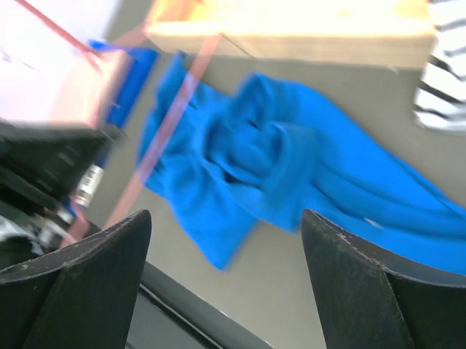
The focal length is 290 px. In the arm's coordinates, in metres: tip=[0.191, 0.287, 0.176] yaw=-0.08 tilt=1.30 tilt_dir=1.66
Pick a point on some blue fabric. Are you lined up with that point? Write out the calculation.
Blue fabric: at (271, 152)
Going straight down, the gripper lands at: (313, 249)
Offset right in the picture ≈ -0.017 m
Offset up in the picture ≈ 0.087 m
Picture right, in the arm's axes = (cos(yaw), sin(yaw)) = (cos(-0.08), sin(-0.08)) = (0.997, -0.080)
Picture up, in the arm's axes = (-sin(yaw), cos(yaw)) = (0.080, 0.997)
Move = offset right × picture right + offset up × picture up = -0.017 × (0.997, -0.080) + 0.087 × (0.080, 0.997) = (-0.010, 0.088) m
New position = tip + move = (0.191, 0.287) + (-0.010, 0.088) = (0.181, 0.375) m
Distance to move = √((-0.010)² + 0.088²) = 0.089 m
Lined up (within 0.02 m)? 0.089 ≥ 0.02, so no
